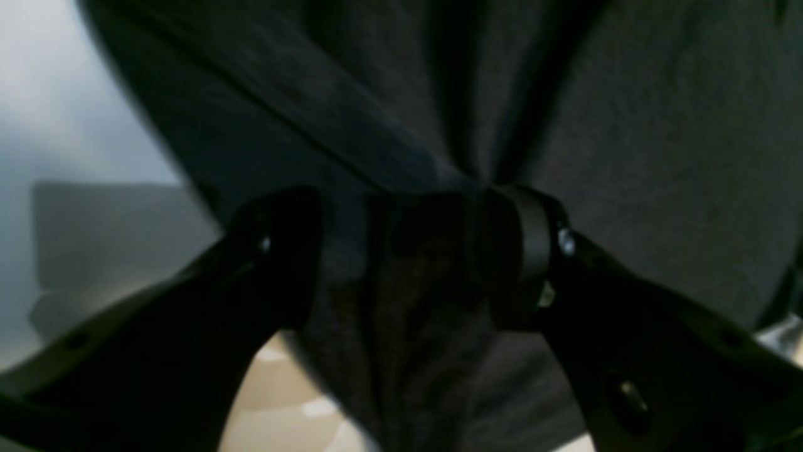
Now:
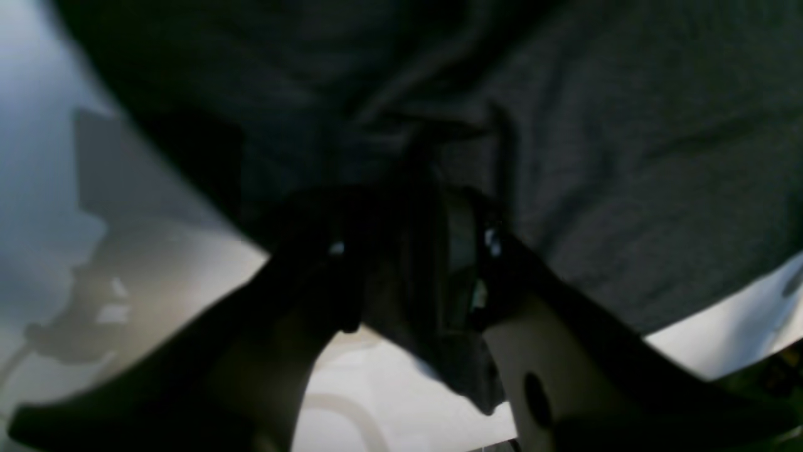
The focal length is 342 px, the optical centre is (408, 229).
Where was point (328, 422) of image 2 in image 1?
out of view
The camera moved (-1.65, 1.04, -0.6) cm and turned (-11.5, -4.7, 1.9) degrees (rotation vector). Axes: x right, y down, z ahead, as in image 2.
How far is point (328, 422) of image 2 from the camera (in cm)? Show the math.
In image 1: out of view, so can't triangulate
Depth: about 18.2 cm
